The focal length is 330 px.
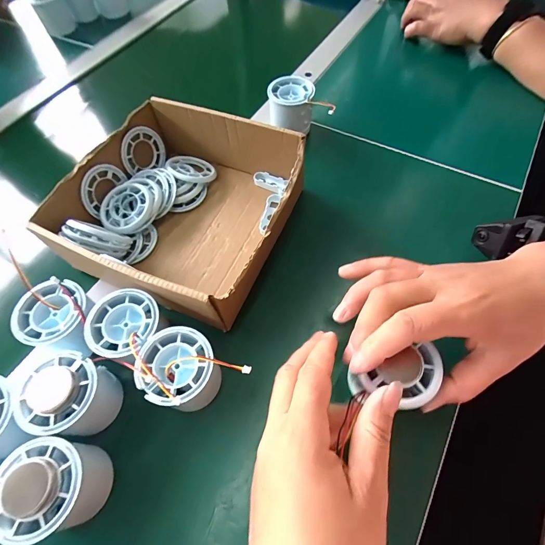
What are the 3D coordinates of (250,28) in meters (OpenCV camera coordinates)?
(-0.055, -0.623, 0.847)

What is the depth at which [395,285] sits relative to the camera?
21.7cm

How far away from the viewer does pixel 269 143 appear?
1.127ft

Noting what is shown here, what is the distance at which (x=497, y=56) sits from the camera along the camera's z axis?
1.527 ft

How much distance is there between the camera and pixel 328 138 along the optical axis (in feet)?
1.431

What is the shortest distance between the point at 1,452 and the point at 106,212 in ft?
0.720

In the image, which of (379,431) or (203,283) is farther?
(203,283)

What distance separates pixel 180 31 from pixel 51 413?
94.1 cm

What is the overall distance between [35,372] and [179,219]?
195mm

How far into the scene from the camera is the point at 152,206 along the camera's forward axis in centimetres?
34.1

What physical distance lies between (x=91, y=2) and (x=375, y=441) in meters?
0.809

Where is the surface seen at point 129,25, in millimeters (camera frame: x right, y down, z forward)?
(-283, -488, 655)

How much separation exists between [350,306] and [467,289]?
7.3cm

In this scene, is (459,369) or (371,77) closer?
(459,369)

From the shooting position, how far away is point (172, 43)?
2.891 feet

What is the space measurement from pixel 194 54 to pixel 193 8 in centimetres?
14.4

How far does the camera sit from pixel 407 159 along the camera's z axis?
1.339 feet

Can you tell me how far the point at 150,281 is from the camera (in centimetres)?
24.6

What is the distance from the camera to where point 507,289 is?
207 mm

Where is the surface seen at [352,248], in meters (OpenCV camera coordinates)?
(0.130, -0.038, 0.538)

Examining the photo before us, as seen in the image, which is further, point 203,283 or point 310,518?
point 203,283

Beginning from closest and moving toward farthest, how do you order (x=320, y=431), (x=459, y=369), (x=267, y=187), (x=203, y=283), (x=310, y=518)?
1. (x=310, y=518)
2. (x=320, y=431)
3. (x=459, y=369)
4. (x=203, y=283)
5. (x=267, y=187)

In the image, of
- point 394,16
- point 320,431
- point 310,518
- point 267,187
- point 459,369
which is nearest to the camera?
point 310,518
